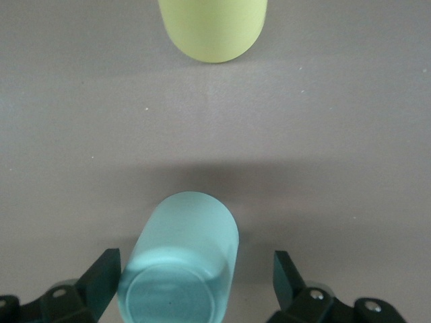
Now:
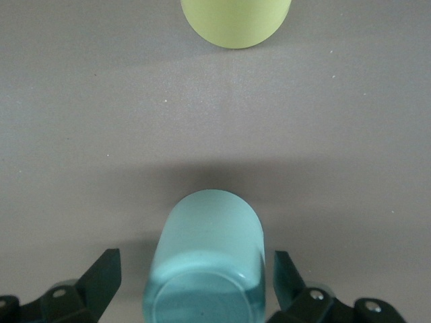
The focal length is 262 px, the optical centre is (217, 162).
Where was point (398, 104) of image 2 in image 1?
[361, 119]
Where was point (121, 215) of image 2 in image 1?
[104, 213]
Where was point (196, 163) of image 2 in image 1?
[174, 167]
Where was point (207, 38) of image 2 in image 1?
[186, 52]
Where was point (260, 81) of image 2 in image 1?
[235, 93]
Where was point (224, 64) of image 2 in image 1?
[201, 77]
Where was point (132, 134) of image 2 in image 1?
[115, 139]
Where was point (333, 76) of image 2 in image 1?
[302, 91]
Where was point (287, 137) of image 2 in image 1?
[258, 146]
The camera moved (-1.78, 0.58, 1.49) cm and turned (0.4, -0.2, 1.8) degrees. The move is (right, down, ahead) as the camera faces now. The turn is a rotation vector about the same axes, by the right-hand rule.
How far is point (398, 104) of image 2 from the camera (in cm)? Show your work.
In image 1: (361, 119)
Lens distortion: small
Corrected for the turn = (361, 119) rotated by (-0.4, 0.2, -1.8) degrees = (361, 116)
Disparity in x = 361 - 398 = -37 px
Pixels from centre = 361 - 217 = 144 px
Depth = (focal length × move right - pixels from centre × move ahead) / disparity = (262 × (-1.78) - 144 × 1.49) / (-37) = (-466.36 - 214.56) / (-37) = -680.92 / (-37) = 18.4 cm
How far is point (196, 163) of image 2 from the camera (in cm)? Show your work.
In image 1: (174, 167)
Lens distortion: small
Corrected for the turn = (174, 167) rotated by (-0.4, 0.2, -1.8) degrees = (175, 170)
Disparity in x = 175 - 196 = -21 px
Pixels from centre = 175 - 217 = -42 px
Depth = (focal length × move right - pixels from centre × move ahead) / disparity = (262 × (-1.78) - (-42) × 1.49) / (-21) = (-466.36 - (-62.58)) / (-21) = -403.78 / (-21) = 19.2 cm
